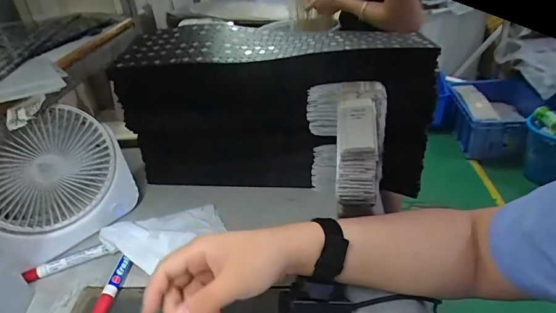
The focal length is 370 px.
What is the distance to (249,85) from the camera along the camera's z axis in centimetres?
48.7

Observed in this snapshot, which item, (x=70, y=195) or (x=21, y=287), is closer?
(x=21, y=287)

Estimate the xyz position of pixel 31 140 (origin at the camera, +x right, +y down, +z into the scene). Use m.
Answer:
(-0.294, -0.019, 0.445)

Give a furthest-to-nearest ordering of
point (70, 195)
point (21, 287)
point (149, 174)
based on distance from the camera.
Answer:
point (149, 174) > point (70, 195) > point (21, 287)

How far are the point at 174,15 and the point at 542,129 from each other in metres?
1.978

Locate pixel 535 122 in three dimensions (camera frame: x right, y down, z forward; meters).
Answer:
(1.468, -0.192, 2.123)

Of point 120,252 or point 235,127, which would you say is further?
point 235,127

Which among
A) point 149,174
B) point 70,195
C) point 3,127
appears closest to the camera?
point 3,127

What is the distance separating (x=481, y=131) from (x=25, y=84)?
2530 mm

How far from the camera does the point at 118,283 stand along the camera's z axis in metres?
0.457

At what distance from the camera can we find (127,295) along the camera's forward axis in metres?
0.451

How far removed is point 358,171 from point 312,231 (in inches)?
4.04

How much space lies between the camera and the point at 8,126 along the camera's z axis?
348 millimetres

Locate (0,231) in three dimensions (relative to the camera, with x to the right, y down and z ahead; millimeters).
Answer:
(-339, 92, 456)

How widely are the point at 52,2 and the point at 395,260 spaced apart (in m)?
0.891

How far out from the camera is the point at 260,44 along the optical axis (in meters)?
0.514

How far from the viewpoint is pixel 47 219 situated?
49.3cm

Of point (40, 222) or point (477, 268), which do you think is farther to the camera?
point (40, 222)

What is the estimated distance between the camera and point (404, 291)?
39.7cm

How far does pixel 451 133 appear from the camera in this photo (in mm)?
2708

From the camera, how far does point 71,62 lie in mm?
433

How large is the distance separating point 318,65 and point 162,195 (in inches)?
13.99

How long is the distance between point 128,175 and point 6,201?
15.1 centimetres
